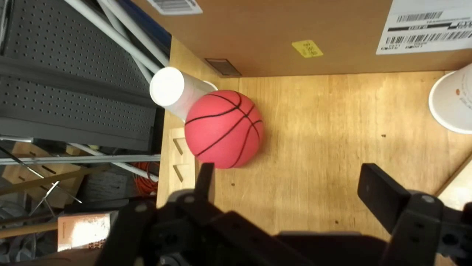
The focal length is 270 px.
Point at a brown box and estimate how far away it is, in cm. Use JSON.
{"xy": [245, 31], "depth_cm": 29.6}
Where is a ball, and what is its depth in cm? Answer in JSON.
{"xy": [223, 122], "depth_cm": 33.4}
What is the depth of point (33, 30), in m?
0.789
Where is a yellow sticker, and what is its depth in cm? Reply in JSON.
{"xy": [305, 46], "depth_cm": 32.1}
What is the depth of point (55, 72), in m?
0.839
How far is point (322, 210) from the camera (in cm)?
39.8
